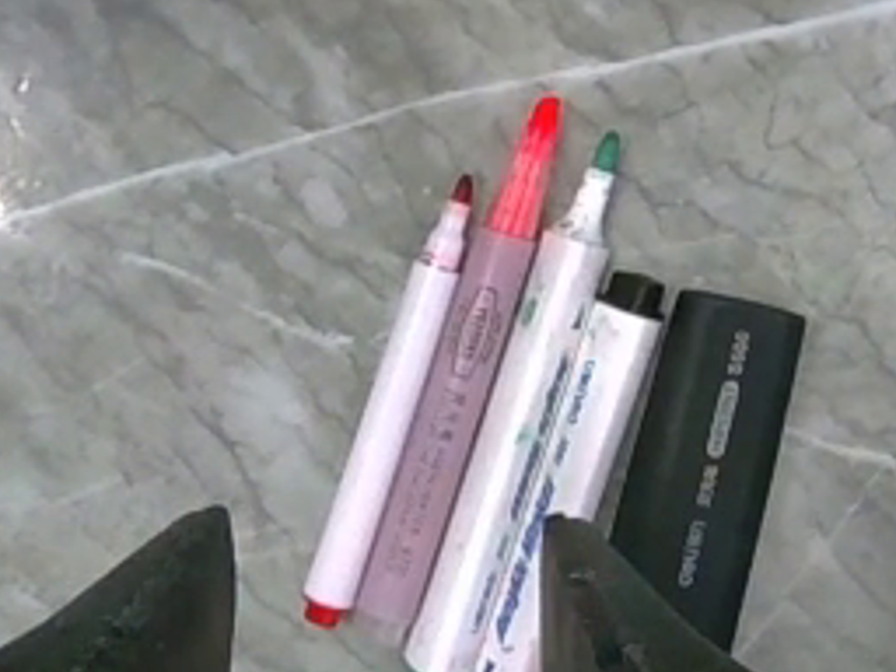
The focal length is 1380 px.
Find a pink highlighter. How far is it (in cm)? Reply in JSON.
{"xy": [498, 260], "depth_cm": 24.7}
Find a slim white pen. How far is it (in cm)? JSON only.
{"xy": [376, 453], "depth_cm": 25.4}
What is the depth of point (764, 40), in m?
0.25
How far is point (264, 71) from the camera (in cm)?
25.2
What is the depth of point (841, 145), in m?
0.25
